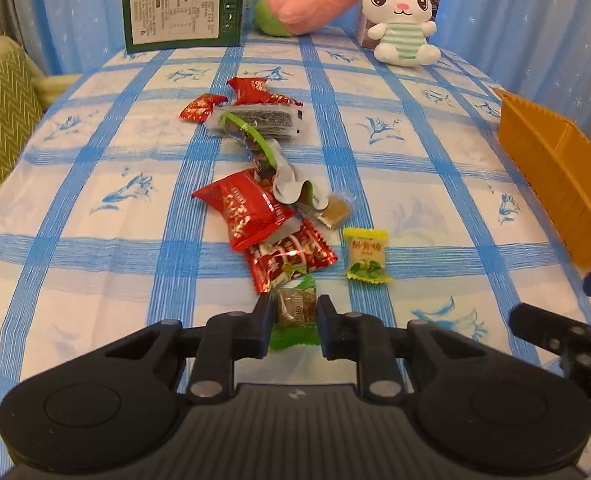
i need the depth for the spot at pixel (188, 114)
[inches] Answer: 10.9 inches.
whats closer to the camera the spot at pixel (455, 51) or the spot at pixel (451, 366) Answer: The spot at pixel (451, 366).
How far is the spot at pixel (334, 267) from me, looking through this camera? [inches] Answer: 7.8 inches.
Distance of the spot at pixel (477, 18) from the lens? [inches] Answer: 21.6 inches.
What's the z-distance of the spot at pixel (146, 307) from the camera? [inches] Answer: 6.5 inches.
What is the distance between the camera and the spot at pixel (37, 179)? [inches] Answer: 8.4 inches.
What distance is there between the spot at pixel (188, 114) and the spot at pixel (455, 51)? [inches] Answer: 30.7 inches.
